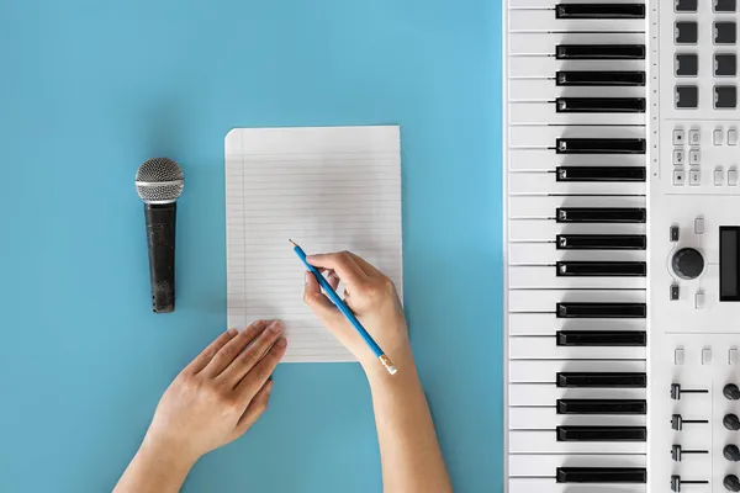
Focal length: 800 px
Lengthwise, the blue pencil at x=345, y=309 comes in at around 17 centimeters.
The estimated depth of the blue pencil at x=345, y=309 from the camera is 84 centimeters.
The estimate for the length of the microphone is 17 centimeters.
